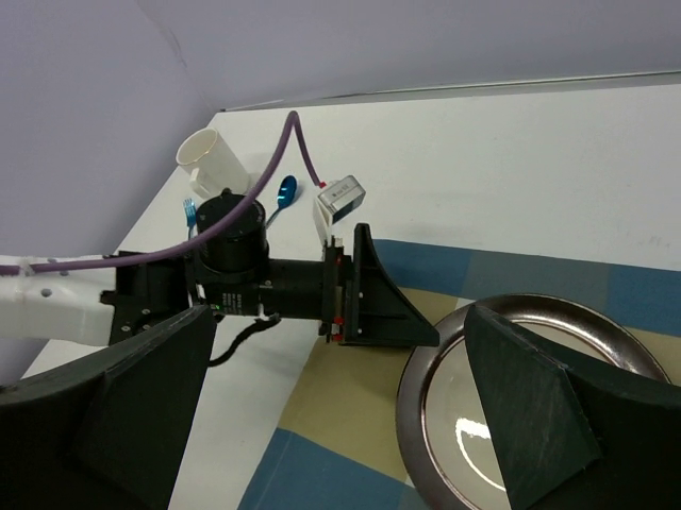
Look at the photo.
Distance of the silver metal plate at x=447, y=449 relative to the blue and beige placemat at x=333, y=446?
Approx. 117 millimetres.
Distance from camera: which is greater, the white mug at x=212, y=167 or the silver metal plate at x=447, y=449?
The white mug.
